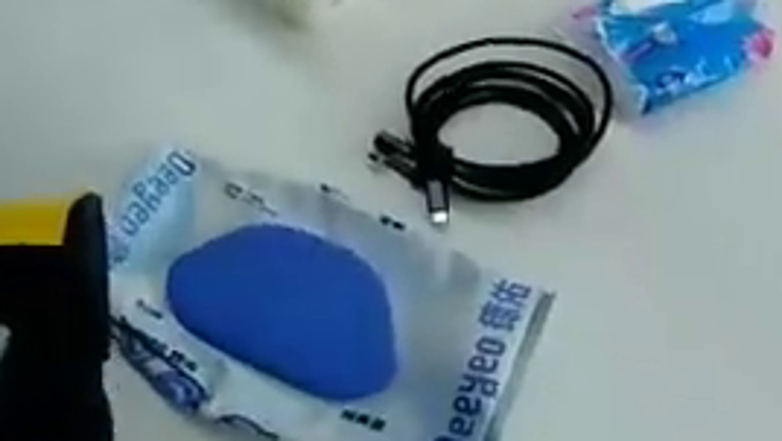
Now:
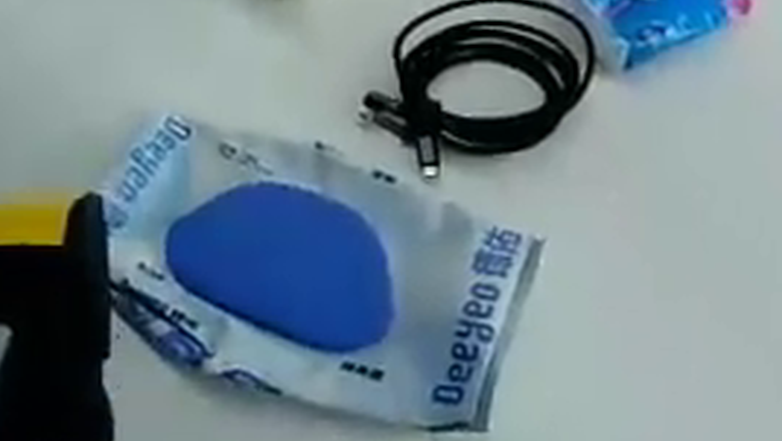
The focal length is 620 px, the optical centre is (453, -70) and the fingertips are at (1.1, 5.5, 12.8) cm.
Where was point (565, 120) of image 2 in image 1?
[579, 168]
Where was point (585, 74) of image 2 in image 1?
[601, 119]
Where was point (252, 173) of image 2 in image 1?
[257, 214]
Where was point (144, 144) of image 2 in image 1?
[146, 178]
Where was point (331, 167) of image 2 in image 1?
[337, 211]
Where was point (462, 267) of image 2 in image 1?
[469, 319]
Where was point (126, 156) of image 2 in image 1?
[128, 190]
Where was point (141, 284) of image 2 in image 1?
[139, 322]
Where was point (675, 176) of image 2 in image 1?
[690, 227]
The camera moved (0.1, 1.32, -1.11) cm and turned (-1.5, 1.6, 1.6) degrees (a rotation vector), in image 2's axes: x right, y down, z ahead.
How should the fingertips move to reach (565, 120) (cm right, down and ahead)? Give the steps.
In image 1: (579, 168)
Lens distortion: too large to triangulate
Depth by eye: about 34.7 cm
Right of the camera: about 6.5 cm
Down from the camera: about 11.1 cm
Offset = (right, down, depth) - fingertips = (6.5, 11.1, 34.7) - (1.1, 5.5, 12.8) = (5.4, 5.6, 21.9) cm
Is that point where the fingertips would close? no
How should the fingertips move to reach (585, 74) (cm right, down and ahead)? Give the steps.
In image 1: (601, 119)
Lens distortion: too large to triangulate
Depth by eye: about 34.8 cm
Right of the camera: about 7.6 cm
Down from the camera: about 8.4 cm
Offset = (right, down, depth) - fingertips = (7.6, 8.4, 34.8) - (1.1, 5.5, 12.8) = (6.5, 2.9, 22.0) cm
Is that point where the fingertips would close? no
